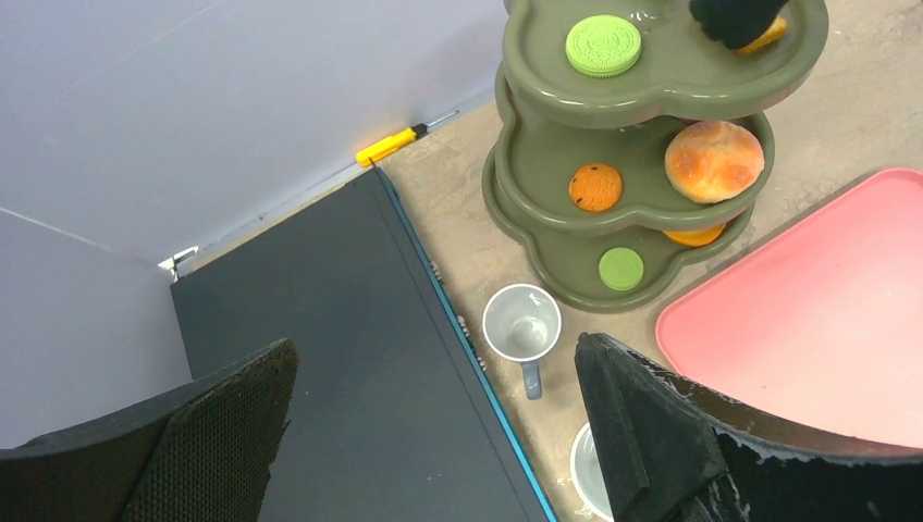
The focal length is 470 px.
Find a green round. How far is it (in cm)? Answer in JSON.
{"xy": [604, 37], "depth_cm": 28.0}
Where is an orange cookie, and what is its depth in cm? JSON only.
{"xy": [594, 182], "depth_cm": 37.3}
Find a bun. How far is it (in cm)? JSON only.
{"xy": [716, 162], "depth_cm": 33.2}
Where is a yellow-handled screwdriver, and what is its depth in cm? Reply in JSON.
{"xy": [395, 141], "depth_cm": 60.3}
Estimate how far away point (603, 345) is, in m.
0.127
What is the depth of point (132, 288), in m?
0.576
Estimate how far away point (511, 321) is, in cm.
41.9
